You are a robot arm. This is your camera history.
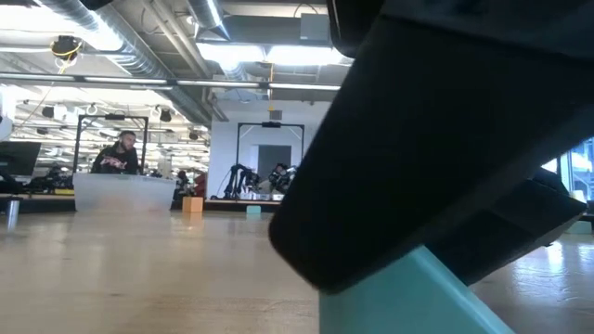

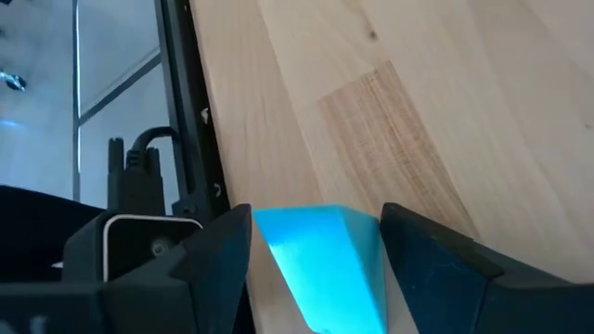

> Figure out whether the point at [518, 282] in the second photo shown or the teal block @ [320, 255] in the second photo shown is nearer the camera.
point at [518, 282] in the second photo shown
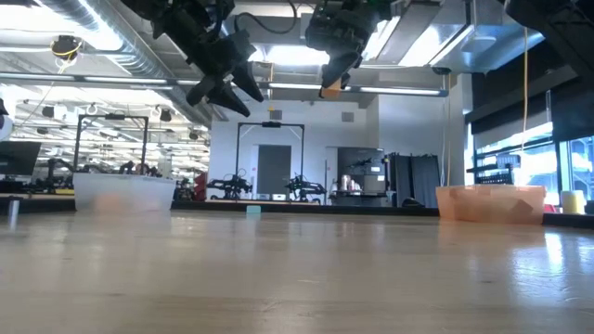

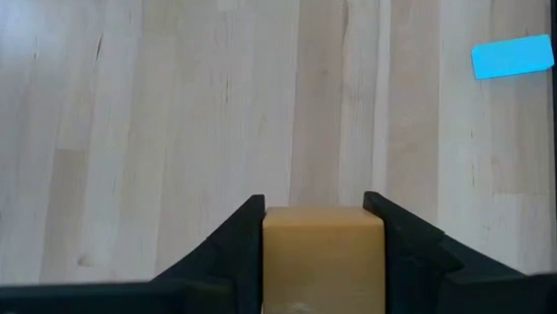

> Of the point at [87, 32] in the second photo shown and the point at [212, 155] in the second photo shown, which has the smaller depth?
point at [212, 155] in the second photo shown
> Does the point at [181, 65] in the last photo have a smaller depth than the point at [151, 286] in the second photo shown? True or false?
false
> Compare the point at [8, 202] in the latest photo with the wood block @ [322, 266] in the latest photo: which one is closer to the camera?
wood block @ [322, 266] in the latest photo
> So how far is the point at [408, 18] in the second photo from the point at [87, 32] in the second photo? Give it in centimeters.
261.9
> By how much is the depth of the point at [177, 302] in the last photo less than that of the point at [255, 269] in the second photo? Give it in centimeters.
9.8
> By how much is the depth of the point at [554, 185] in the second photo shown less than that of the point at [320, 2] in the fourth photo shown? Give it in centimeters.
26.3
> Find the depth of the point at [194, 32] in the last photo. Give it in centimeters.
37.8
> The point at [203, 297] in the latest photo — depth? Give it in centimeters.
4.4
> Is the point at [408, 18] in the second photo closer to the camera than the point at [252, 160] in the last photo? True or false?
true
